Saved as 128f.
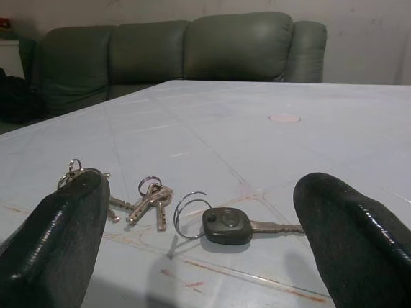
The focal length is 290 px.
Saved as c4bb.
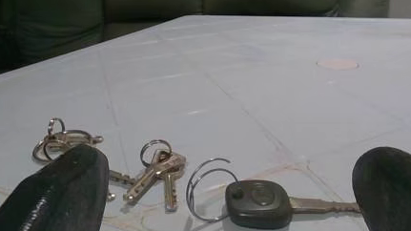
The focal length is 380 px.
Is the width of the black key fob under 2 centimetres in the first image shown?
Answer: no
